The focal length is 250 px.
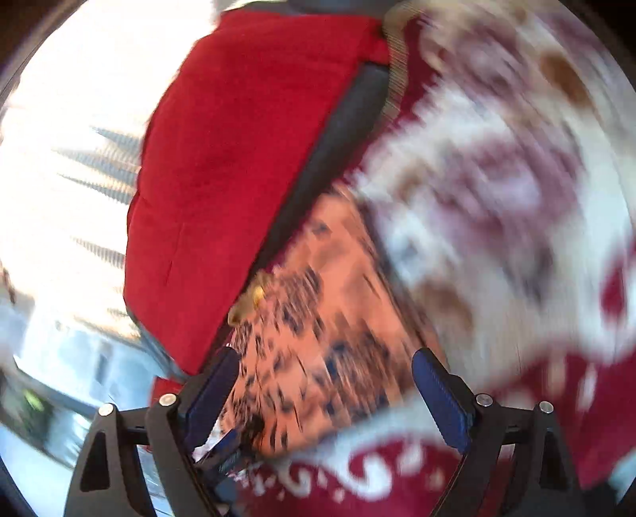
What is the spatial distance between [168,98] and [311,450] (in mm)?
770

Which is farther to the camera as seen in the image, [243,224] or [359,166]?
[243,224]

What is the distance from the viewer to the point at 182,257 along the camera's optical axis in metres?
0.602

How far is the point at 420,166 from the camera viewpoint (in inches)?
8.27

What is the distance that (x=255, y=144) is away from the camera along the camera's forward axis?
0.445 metres

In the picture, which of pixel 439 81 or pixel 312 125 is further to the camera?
pixel 312 125

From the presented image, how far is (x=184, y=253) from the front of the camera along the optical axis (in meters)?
0.593

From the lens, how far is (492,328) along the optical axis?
114 millimetres

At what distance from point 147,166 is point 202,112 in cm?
25.4

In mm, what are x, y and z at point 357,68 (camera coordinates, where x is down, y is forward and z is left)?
(-380, 334, -66)

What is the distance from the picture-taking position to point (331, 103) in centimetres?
37.8

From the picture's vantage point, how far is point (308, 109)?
392 mm

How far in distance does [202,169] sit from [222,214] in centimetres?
12.3

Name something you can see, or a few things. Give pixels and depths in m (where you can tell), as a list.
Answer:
- garment (326, 318)
- blanket (497, 199): 0.132 m

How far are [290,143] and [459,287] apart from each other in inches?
16.41

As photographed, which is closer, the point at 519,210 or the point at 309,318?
the point at 519,210

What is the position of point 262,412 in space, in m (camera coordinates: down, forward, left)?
(0.164, 0.249, 0.070)

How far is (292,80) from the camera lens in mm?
371
